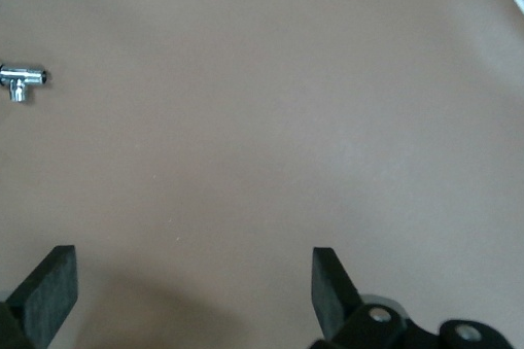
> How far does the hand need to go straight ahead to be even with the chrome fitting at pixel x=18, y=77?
The chrome fitting at pixel x=18, y=77: 273 mm.
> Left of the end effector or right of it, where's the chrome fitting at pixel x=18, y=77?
I'm going with left.
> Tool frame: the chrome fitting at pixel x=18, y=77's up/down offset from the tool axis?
83 mm up.
